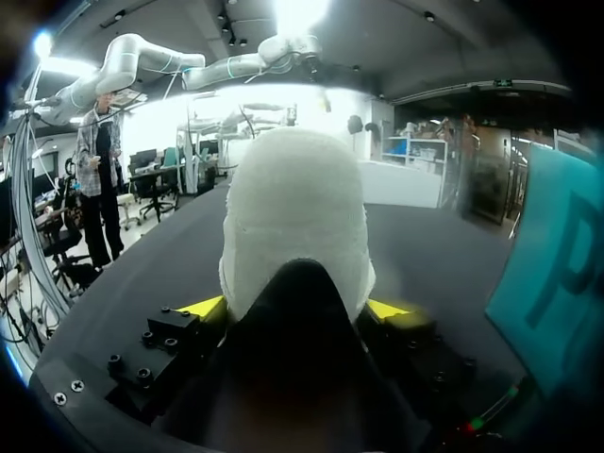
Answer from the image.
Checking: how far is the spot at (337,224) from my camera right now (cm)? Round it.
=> The spot at (337,224) sits about 7 cm away.
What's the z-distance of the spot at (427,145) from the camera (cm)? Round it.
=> Approximately 289 cm.
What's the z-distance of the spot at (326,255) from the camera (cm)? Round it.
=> 8 cm from the camera.
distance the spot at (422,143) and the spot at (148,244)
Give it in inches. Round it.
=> About 167 in, straight-line.
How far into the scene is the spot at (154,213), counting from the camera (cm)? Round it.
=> Estimated at 278 cm.
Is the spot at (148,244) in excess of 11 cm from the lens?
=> yes
